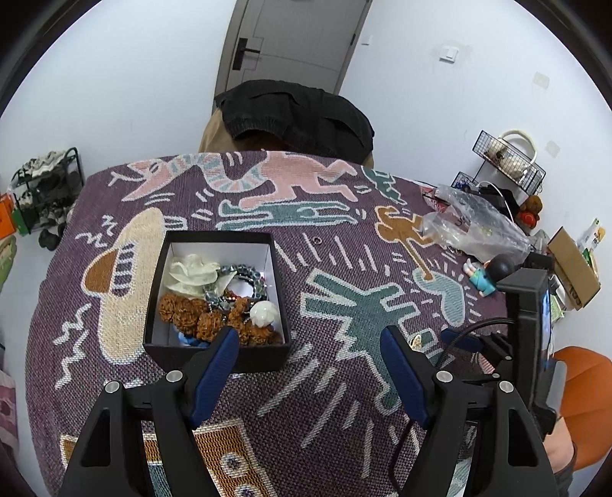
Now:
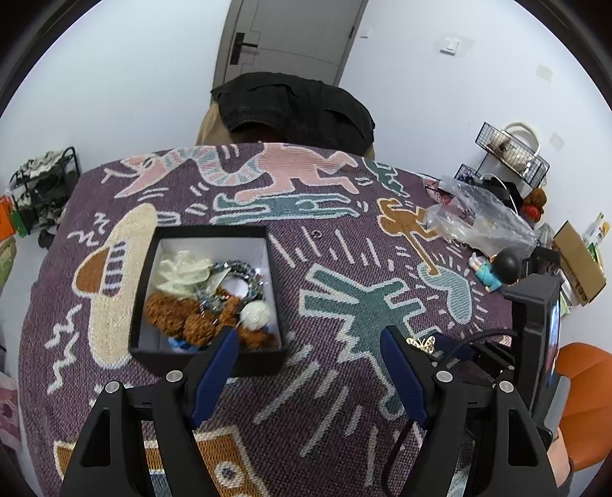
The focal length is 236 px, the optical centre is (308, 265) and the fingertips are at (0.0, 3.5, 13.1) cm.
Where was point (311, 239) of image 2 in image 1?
[312, 245]
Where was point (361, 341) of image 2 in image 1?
[358, 341]
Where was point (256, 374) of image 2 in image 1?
[260, 370]
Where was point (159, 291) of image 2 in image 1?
[171, 291]
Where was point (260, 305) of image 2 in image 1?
[267, 304]
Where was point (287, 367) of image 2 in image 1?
[289, 364]
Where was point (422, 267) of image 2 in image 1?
[417, 273]
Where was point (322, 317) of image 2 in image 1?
[322, 318]
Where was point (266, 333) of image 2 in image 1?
[271, 330]
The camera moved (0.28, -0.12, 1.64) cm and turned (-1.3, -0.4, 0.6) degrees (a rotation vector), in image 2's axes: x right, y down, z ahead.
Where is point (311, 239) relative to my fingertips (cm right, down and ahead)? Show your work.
Match in image 1: (312, 245)
Lens distortion: small
With the camera's turn undone = (312, 245) rotated by (1.3, 0.4, -0.6) degrees = (313, 240)
Parallax in x = 313 - 311 = 2 px, too small to triangulate
Estimated depth: about 29.9 cm
Right of the camera: about 0.5 cm
Down from the camera: about -3.4 cm
From the fingertips = (right, down, depth) - fingertips = (0.5, -3.4, 29.9) - (0.0, 3.5, 13.1) = (0.5, -6.9, 16.8) cm
Would closing now pinch that exact spot? no
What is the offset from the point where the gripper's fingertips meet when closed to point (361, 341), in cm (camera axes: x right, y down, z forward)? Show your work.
Match in image 1: (358, 341)
Lens distortion: small
With the camera's turn undone = (358, 341) rotated by (1.3, 0.4, -0.6) degrees = (360, 335)
Parallax in y = 335 - 341 = -6 px, too small to triangulate
Estimated depth: about 21.8 cm
Right of the camera: about 5.2 cm
Down from the camera: about 7.3 cm
From the fingertips = (right, down, depth) - fingertips = (5.2, 7.3, 21.8) - (0.0, 3.5, 13.1) = (5.2, 3.8, 8.7) cm
Would closing now pinch that exact spot? no
